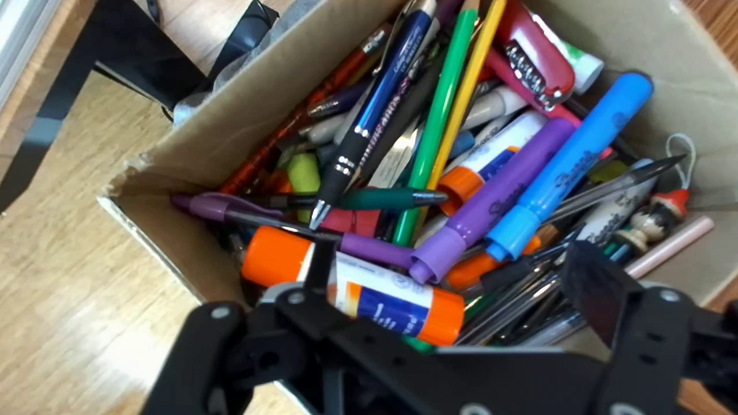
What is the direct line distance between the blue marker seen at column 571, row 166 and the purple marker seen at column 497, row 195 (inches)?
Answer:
approximately 1.5 inches
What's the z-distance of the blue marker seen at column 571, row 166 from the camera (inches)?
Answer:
approximately 8.1 inches
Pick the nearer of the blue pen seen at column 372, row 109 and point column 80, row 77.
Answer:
the blue pen seen at column 372, row 109
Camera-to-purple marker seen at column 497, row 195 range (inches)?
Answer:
approximately 8.2 inches
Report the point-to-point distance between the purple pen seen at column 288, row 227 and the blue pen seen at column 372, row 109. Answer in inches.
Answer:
approximately 2.8 inches
